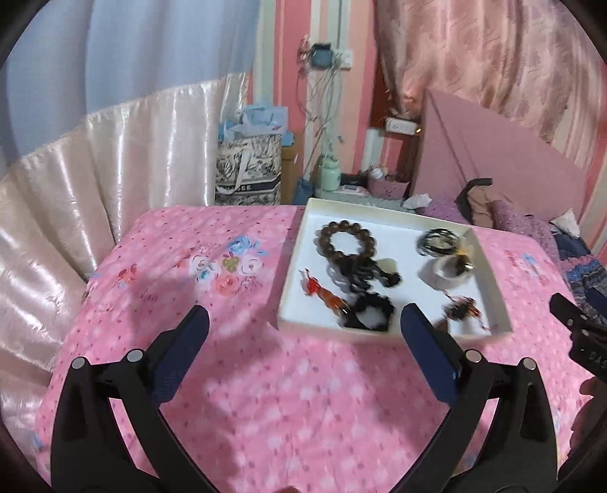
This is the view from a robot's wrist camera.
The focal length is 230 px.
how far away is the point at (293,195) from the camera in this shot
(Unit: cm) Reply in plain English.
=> Along the camera's viewing axis, the point at (293,195) is 105.6 cm out.
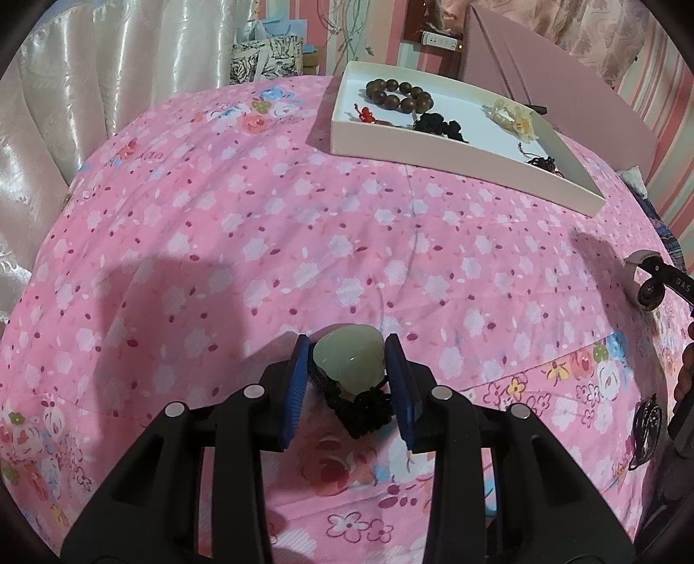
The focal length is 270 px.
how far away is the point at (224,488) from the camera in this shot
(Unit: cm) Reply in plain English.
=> Along the camera's viewing axis, the point at (224,488) is 3.9 cm out.
